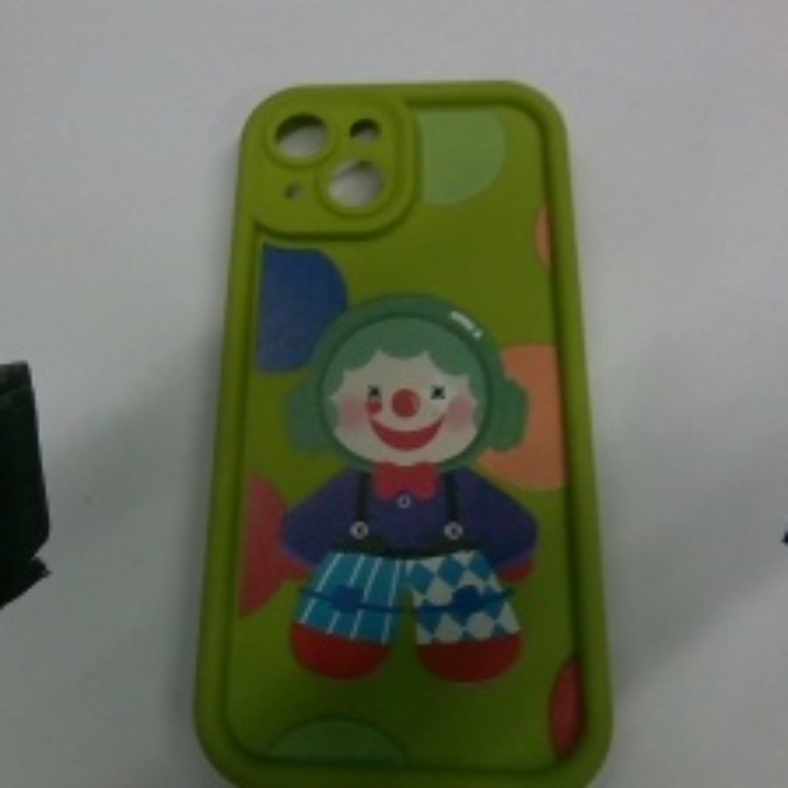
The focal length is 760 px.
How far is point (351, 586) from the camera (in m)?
0.143
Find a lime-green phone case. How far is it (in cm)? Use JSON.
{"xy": [404, 670], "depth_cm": 13.8}
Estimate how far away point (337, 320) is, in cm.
16.1
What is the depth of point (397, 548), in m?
0.145
